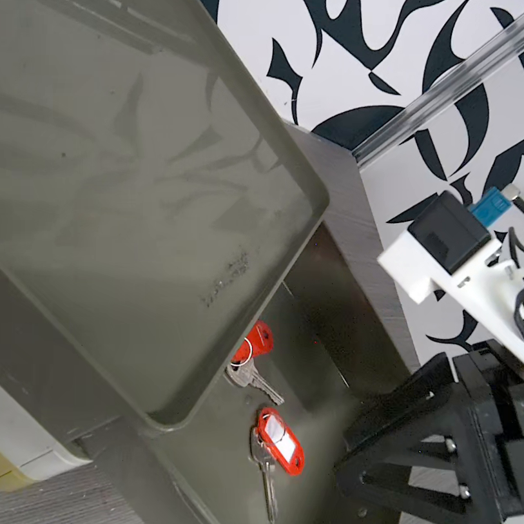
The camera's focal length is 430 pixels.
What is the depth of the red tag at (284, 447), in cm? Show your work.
Actual size ~ 4.9 cm
Endpoints: (259, 411), (301, 471)
Apparent size = sqrt((301 - 259)**2 + (471 - 411)**2) = 73 px
Distance from the camera = focal length * actual size / apparent size = 430 * 4.9 / 73 = 28.9 cm
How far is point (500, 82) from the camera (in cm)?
74.7
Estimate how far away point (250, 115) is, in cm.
25.9
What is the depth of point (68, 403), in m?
0.16
